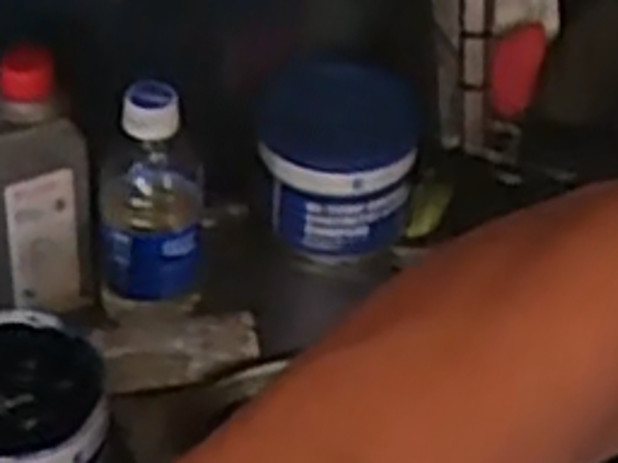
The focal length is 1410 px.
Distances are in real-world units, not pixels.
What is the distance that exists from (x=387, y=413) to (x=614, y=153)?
623mm

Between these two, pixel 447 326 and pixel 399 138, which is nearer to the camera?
pixel 447 326

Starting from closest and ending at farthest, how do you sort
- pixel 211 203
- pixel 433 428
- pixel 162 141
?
pixel 433 428 → pixel 162 141 → pixel 211 203

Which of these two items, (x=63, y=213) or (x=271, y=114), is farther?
(x=271, y=114)

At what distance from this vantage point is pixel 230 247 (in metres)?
0.904

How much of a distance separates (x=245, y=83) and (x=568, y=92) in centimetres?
21.8

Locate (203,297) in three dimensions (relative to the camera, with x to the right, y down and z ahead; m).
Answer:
(-0.069, 0.044, 0.920)

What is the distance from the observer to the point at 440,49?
2.970 ft

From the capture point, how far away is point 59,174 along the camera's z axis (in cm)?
79.3

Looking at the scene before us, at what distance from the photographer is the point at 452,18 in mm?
886

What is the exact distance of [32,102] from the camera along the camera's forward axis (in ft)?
2.502

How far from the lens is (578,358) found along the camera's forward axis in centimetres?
38.5

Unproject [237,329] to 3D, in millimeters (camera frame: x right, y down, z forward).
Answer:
(-42, 57, 821)

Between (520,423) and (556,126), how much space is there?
595 millimetres

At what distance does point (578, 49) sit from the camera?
3.160 feet

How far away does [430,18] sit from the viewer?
89.3 centimetres

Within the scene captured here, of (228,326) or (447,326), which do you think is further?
(228,326)

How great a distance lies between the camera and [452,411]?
0.382m

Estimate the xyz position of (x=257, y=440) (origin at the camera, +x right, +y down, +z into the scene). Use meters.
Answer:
(-0.014, 0.056, 0.374)

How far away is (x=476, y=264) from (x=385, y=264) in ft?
1.695

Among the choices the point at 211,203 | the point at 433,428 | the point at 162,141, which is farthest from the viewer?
the point at 211,203

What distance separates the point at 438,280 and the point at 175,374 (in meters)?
0.429

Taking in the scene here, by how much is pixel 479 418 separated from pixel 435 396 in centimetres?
1.3
